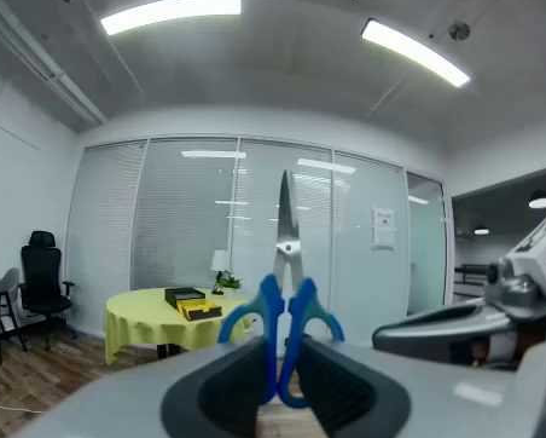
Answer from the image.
sensor-to-point column 132, row 270 distance ... 1.61 m.
proximity winner point column 208, row 263 vs point column 265, row 113 ... Point column 208, row 263.
depth at point column 298, row 167 ... 2.04 m.
